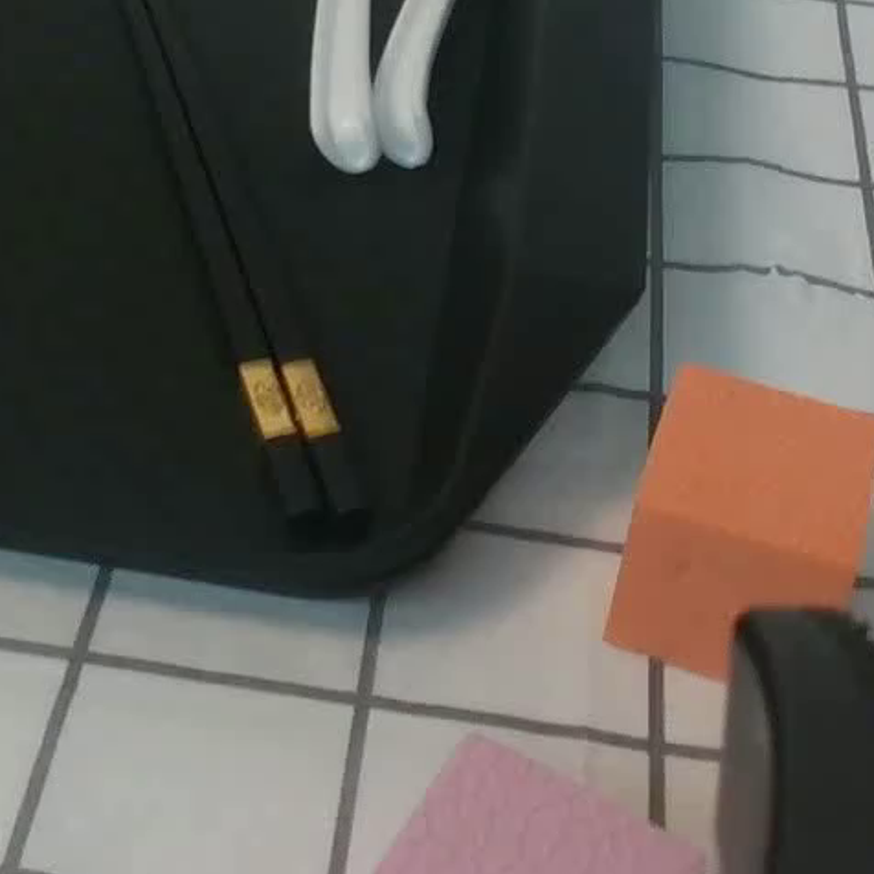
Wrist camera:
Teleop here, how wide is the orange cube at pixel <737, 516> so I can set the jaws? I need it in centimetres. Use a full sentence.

Side to side, the width of the orange cube at pixel <737, 516> is about 3.5 cm.

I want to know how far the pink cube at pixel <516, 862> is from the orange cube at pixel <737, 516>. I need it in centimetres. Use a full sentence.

The pink cube at pixel <516, 862> and the orange cube at pixel <737, 516> sit about 6.6 cm from each other.

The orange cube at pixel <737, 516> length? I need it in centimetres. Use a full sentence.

The real-world length of the orange cube at pixel <737, 516> comes to approximately 4.9 cm.

